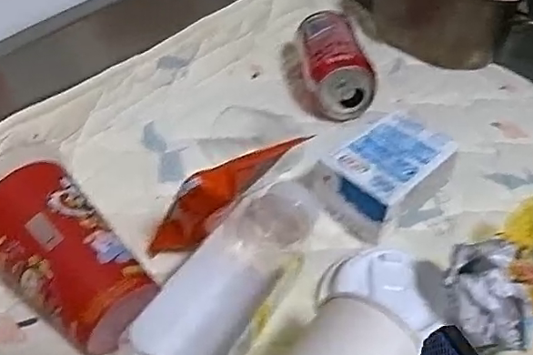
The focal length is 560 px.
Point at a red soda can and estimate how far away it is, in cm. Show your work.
Position in the image: (334, 51)
Edges: (302, 74), (367, 56)
Size in the image = sqrt((367 - 302)**2 + (74 - 56)**2) = 67 px
Physical size ~ 6.0 cm
Distance from the camera = focal length * physical size / size in the image = 560 * 6.0 / 67 = 50.1 cm
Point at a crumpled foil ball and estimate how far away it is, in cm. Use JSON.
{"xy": [488, 301], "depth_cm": 28.2}
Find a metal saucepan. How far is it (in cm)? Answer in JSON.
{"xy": [443, 19], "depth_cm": 54.5}
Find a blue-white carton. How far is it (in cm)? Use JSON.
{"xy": [388, 169], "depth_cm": 38.1}
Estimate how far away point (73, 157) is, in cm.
44.6
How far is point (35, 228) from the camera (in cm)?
30.3
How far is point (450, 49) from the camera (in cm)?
56.4
